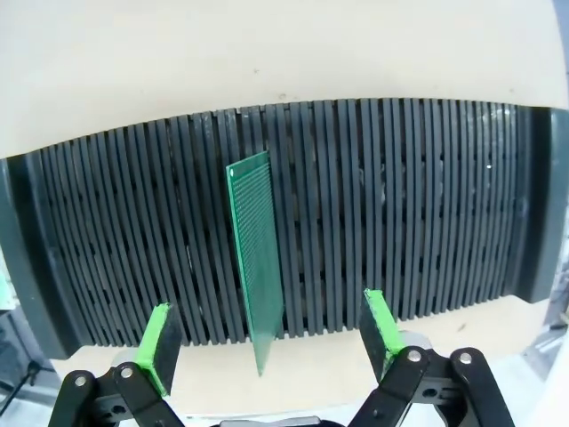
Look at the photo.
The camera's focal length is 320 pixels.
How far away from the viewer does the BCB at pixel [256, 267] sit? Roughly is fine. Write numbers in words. Seven inches.
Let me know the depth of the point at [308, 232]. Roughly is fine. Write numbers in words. Nine inches.
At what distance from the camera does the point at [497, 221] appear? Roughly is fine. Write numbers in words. Nine inches.
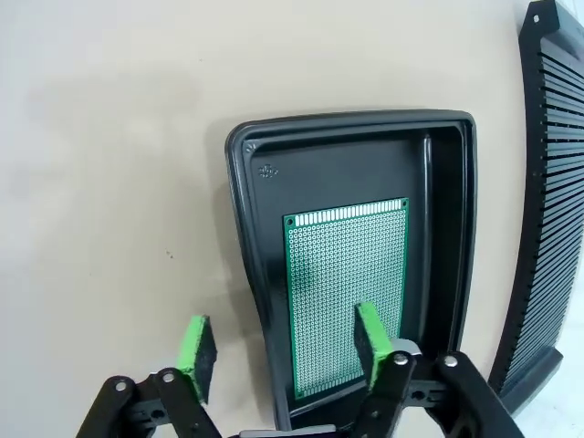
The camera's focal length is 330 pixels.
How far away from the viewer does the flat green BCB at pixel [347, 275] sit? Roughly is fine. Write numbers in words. Seven inches.
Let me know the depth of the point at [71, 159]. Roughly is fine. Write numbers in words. Four inches.
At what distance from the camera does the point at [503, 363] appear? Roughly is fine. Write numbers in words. Twelve inches.
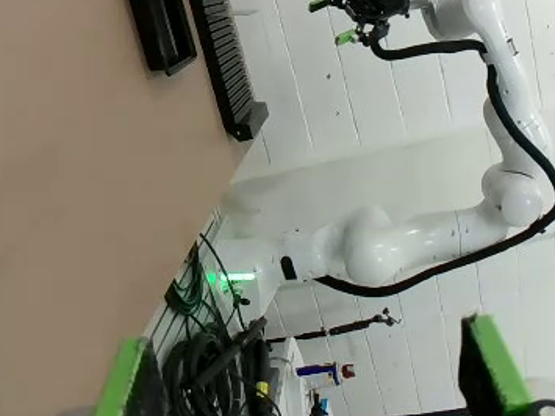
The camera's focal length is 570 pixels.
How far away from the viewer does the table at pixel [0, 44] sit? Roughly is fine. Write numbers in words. Seventeen inches.
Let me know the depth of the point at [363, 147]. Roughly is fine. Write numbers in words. Eighty-nine inches.
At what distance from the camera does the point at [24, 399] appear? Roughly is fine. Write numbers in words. Fifteen inches.
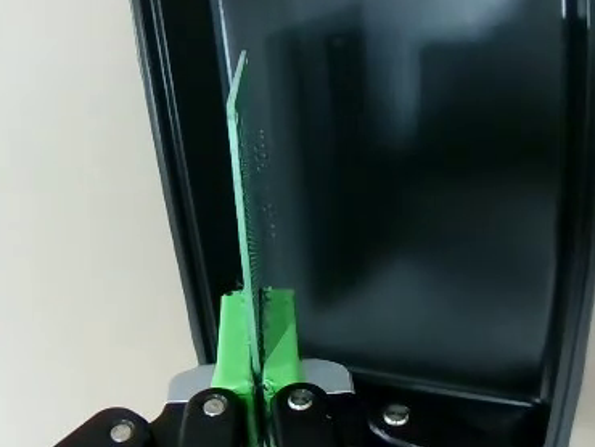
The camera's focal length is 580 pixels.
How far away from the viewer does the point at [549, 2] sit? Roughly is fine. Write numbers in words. Six inches.
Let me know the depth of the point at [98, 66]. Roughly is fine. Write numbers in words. Nine inches.
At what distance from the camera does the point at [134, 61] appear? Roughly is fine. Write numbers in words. Eight inches.
